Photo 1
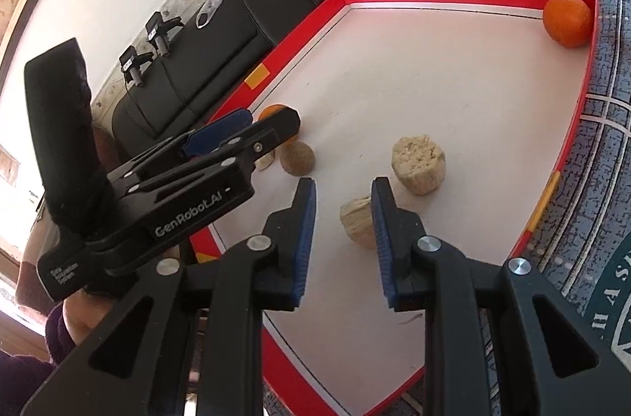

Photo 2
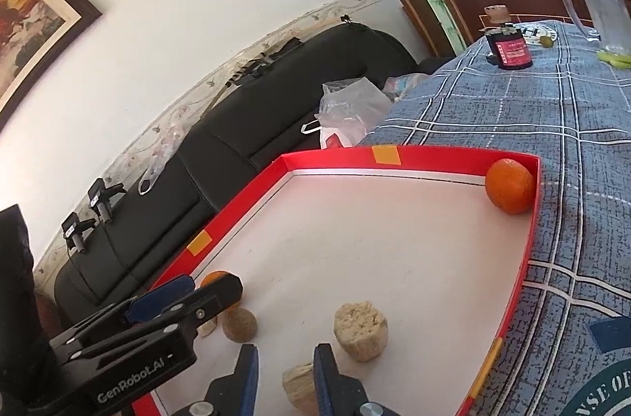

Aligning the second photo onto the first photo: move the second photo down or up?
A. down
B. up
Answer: B. up
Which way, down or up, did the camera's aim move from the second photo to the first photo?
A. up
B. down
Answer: B. down
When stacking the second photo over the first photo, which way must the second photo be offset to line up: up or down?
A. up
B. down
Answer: A. up
